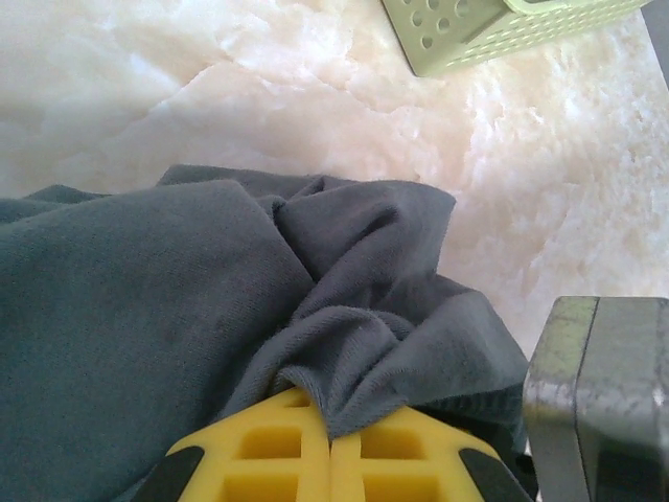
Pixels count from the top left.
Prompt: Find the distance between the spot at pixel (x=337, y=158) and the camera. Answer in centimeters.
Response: Around 23.3 cm

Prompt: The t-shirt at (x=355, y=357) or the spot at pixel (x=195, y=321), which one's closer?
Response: The t-shirt at (x=355, y=357)

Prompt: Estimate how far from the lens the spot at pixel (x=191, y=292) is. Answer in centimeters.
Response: Around 10.4 cm

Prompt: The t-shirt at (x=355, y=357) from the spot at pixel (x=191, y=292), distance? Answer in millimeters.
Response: Around 48 mm

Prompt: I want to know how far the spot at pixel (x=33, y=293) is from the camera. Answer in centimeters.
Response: Around 9.5 cm

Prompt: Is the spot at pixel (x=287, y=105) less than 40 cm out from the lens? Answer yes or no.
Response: Yes

